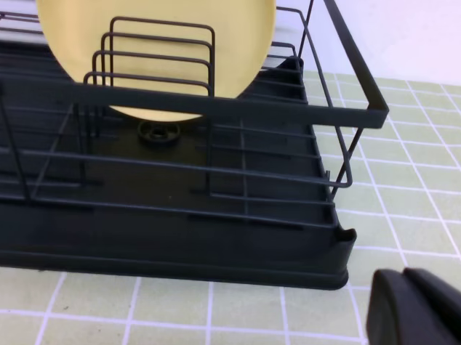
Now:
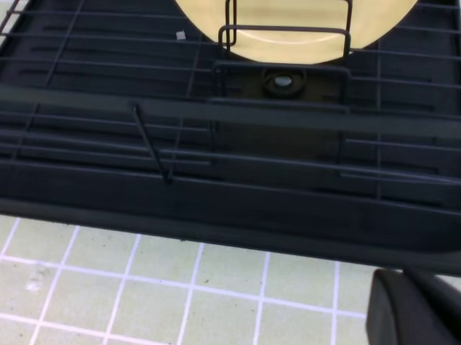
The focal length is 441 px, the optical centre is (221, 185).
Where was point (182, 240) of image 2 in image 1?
[40, 271]
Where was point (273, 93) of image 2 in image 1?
[149, 141]
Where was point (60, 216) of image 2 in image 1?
out of view
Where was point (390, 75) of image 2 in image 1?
[252, 133]
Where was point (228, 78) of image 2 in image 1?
[104, 129]
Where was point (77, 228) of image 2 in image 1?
out of view
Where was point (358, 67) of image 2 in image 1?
[225, 127]
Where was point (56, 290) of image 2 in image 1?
out of view
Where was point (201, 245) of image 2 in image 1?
[63, 274]
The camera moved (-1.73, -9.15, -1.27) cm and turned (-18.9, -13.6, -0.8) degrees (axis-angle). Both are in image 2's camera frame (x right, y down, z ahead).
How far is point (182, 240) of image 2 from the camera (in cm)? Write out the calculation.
In image 1: (40, 271)
Lens distortion: small
With the camera's turn undone = (40, 271) rotated by (18.9, 13.6, 0.8) degrees = (155, 121)
Parallax in y = 121 − 240 = -119 px
Pixels from centre = 121 − 185 = -64 px
Depth = (focal length × move down − pixels from centre × move ahead) ÷ parallax = (441 × (-9.15) − (-64) × (-1.27)) ÷ (-119) = (-4035.15 − 81.28) ÷ (-119) = -4116.43 ÷ (-119) = 34.6 cm
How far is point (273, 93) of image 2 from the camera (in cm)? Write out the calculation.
In image 1: (149, 141)
Lens distortion: small
With the camera's turn undone = (149, 141) rotated by (18.9, 13.6, 0.8) degrees = (255, -17)
Parallax in y = -17 − 93 = -110 px
Pixels from centre = -17 − 185 = -202 px
Depth = (focal length × move down − pixels from centre × move ahead) ÷ parallax = (441 × (-9.15) − (-202) × (-1.27)) ÷ (-110) = (-4035.15 − 256.54) ÷ (-110) = -4291.69 ÷ (-110) = 39.0 cm
